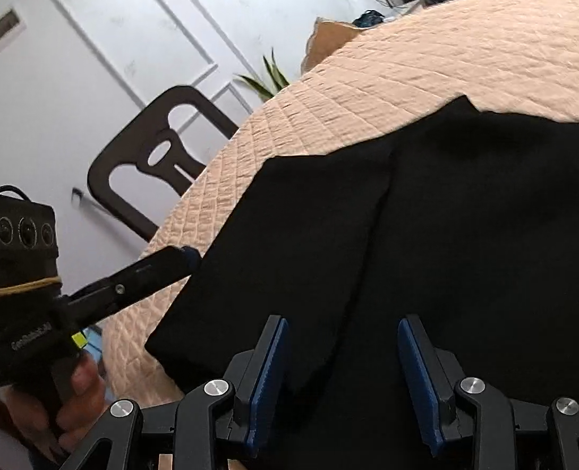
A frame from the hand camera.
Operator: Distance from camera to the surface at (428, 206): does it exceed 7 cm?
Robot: yes
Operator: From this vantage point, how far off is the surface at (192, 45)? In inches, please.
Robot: About 59.0 in from the camera.
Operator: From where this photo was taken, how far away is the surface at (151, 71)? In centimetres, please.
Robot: 138.0 cm or so.
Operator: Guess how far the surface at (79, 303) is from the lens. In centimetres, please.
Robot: The camera is 13.5 cm from the surface at (79, 303).
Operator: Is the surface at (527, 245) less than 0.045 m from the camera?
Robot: no
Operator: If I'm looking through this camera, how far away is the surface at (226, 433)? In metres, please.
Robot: I'd say 0.067 m.
